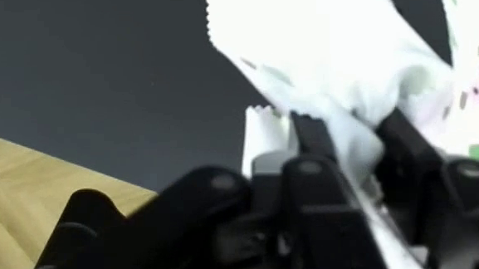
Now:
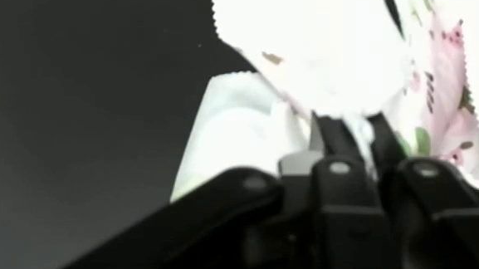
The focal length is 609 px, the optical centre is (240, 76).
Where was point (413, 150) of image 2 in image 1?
moved
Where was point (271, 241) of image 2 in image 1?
on the gripper
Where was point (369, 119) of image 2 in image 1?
moved
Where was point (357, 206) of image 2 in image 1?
on the gripper
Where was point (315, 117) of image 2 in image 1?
moved
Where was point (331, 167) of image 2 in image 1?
on the gripper
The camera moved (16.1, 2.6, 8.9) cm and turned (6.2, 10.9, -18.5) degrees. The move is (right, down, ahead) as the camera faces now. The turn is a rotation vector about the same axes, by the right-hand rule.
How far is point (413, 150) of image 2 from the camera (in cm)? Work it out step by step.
Match in image 1: it moved, so can't triangulate
Depth ~ 15.3 cm
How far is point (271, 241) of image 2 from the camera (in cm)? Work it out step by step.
Match in image 1: it moves with the camera, so can't triangulate
Depth ~ 12.1 cm
